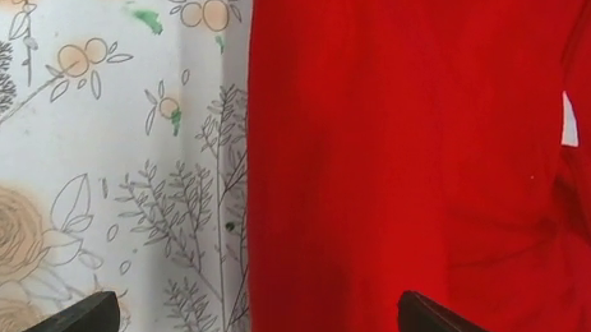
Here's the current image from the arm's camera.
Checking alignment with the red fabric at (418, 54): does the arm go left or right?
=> Right.
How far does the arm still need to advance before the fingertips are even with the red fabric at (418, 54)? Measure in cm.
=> 9.0 cm.
